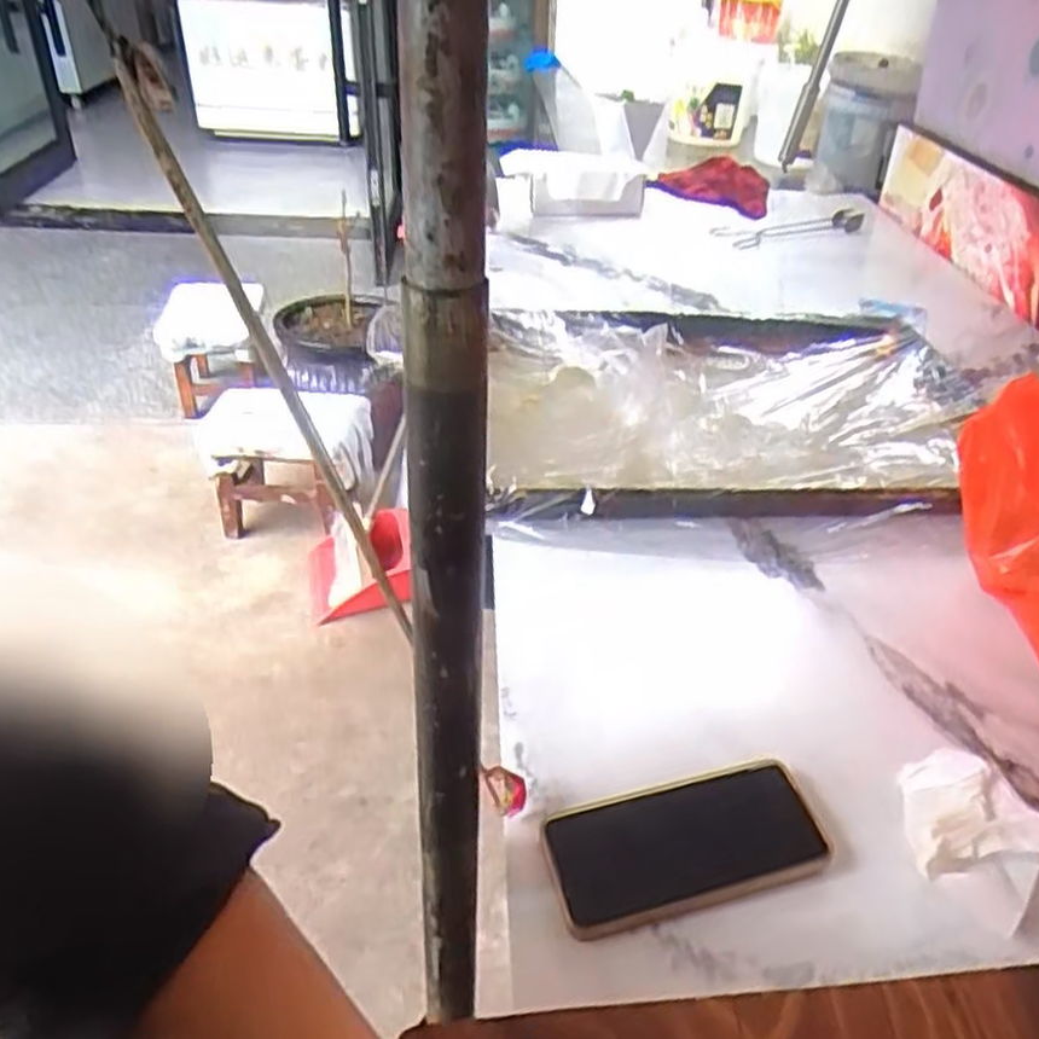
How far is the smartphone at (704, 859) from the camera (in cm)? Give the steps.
Edge pixels: (555, 882), (810, 808)
Real size parallel to the image plane ~ 15.8 cm
Size in pixels = sqrt((810 - 555)**2 + (882 - 808)**2) = 266 px
Focal length ~ 890 px
Depth = focal length * real size / size in pixels = 890 * 15.8 / 266 = 52.9 cm
